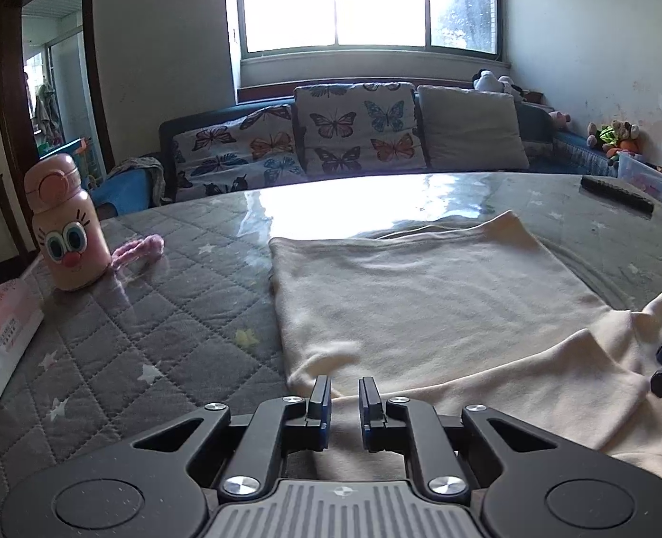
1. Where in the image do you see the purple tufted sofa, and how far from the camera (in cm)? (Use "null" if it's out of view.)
null
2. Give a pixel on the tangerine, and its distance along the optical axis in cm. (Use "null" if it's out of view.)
null
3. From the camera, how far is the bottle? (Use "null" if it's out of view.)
In camera coordinates, the bottle has a depth of 29.9 centimeters.
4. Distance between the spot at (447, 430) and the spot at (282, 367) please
The distance separating the spot at (447, 430) and the spot at (282, 367) is roughly 15.9 centimeters.
